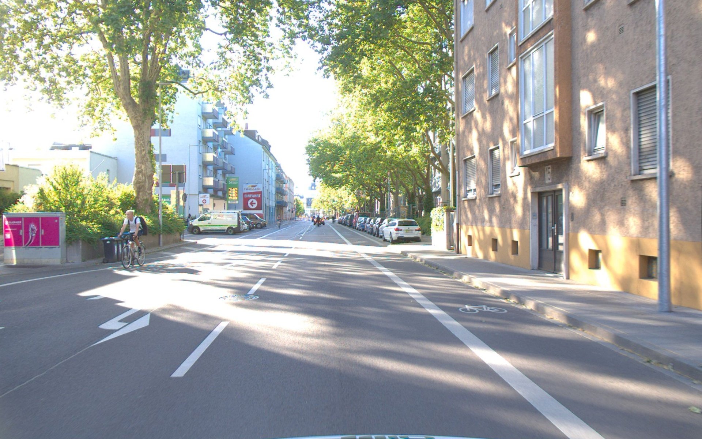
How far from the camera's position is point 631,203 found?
1058cm

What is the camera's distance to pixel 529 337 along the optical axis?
736cm

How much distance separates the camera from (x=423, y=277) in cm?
1449

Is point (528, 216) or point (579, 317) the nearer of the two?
point (579, 317)

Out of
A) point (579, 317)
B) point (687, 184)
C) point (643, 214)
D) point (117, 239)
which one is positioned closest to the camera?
point (579, 317)

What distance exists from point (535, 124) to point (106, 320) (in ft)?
34.8

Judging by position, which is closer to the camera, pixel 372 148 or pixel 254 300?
pixel 254 300

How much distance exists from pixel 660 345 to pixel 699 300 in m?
2.95

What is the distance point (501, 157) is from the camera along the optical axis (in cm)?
1780

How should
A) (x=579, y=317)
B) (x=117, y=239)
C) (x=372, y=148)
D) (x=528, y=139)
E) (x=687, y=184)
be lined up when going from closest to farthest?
(x=579, y=317) → (x=687, y=184) → (x=528, y=139) → (x=117, y=239) → (x=372, y=148)

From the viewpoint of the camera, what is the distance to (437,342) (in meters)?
7.06

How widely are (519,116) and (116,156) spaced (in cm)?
6256

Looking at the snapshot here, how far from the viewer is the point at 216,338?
7.29 metres

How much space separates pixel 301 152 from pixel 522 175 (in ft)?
184

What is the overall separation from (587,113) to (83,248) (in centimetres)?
1849

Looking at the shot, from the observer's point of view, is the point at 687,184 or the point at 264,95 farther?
the point at 264,95

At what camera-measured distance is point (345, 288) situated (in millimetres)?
12214

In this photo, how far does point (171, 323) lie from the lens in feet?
27.5

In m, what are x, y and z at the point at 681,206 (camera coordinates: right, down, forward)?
(5.02, -0.15, 9.13)

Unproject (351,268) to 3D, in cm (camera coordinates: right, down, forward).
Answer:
(-15, 144, 1698)

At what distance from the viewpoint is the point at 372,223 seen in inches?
2081

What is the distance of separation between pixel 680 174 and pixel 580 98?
3828mm

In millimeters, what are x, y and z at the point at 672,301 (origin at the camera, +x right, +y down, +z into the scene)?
(4804, 1235, 8981)
